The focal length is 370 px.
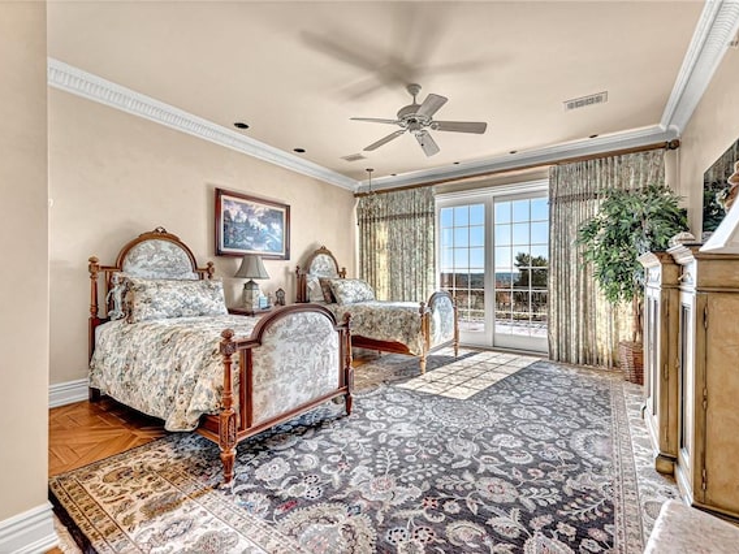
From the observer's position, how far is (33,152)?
5.12 ft

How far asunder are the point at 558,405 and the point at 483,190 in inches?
134

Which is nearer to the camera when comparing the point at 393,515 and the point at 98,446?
the point at 393,515

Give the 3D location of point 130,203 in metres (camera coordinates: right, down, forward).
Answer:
(-2.34, -0.72, 3.74)

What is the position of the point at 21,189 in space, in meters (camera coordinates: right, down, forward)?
(-1.39, -0.35, 1.54)

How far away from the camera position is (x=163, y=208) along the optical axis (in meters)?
4.00

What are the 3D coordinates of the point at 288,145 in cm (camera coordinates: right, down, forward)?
(-104, -170, 483)

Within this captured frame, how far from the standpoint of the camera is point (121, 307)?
3406mm

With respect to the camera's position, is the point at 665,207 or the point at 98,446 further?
the point at 665,207

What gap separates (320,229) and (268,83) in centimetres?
288

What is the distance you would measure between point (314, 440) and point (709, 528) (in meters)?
2.13

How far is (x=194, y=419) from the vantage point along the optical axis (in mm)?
2289

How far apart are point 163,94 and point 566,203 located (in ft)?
15.4

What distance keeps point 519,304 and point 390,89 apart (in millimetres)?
3490

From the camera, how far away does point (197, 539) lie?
5.32ft

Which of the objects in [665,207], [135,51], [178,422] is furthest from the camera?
[665,207]

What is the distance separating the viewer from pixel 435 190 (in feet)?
19.7

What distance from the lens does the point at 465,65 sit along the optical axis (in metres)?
2.94

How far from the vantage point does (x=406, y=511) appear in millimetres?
1776

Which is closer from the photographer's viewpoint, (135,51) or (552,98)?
(135,51)

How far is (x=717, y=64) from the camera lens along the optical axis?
264 centimetres

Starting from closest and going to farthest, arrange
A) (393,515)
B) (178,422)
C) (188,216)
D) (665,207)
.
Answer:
(393,515)
(178,422)
(665,207)
(188,216)

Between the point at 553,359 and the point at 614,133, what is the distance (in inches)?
112
